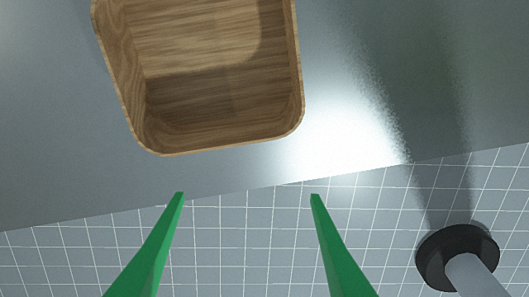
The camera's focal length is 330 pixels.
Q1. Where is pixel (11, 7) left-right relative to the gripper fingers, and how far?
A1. Estimate: 186 mm left.

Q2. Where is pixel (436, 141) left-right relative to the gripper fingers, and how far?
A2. Estimate: 183 mm right.

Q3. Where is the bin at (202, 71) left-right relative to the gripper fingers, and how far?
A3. Estimate: 41 mm left.

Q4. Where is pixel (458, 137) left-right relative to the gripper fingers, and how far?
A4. Estimate: 205 mm right.

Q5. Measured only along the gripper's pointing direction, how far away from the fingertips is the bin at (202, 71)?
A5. Looks like 142 mm.

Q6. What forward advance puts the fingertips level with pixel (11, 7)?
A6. 141 mm ahead.

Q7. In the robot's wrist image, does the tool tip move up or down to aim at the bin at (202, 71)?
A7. Camera frame says up.

